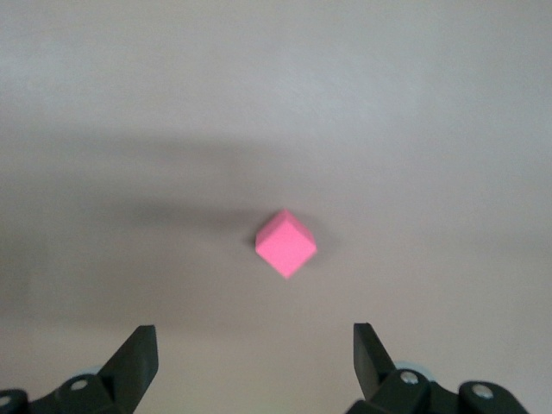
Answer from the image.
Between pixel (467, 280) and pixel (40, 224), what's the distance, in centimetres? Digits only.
66.6
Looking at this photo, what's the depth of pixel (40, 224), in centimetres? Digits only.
49.4
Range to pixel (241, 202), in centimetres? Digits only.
49.1
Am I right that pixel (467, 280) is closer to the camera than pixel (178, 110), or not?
No.
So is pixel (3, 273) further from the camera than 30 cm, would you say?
Yes.
